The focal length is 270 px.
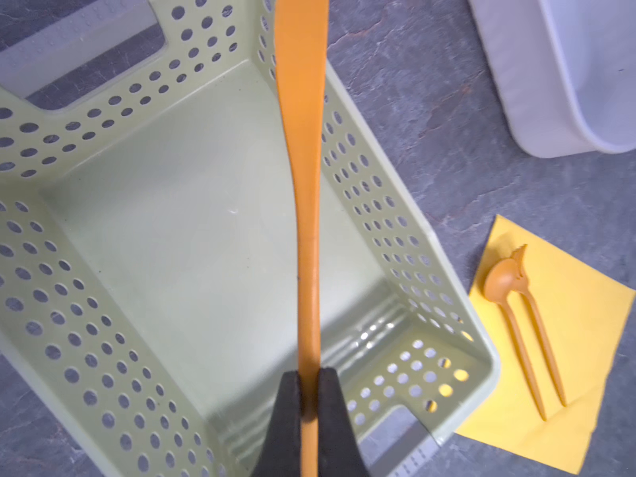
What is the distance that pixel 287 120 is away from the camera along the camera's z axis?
3.19 inches

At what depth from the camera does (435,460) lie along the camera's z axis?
0.272 meters

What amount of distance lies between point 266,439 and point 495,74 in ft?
1.104

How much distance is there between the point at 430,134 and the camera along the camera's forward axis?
26.4cm

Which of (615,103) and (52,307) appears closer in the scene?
(52,307)

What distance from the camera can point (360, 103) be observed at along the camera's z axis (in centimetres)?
24.6

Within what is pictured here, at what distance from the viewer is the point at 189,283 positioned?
211 mm

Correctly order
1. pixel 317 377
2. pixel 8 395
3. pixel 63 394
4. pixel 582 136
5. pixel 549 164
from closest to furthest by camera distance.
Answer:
pixel 317 377, pixel 63 394, pixel 8 395, pixel 582 136, pixel 549 164

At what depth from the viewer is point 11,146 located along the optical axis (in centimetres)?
14.3

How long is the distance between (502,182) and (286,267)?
0.234 metres

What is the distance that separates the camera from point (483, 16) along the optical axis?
0.841ft

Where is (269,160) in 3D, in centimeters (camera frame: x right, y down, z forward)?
(-4.1, -6.1, 22.3)

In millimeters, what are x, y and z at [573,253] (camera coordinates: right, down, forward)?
(276, 15, 307)

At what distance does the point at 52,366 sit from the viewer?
5.04 inches

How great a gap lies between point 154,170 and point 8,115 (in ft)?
0.263

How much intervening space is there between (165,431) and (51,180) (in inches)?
7.22

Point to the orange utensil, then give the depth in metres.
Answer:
(307, 207), 0.082 metres
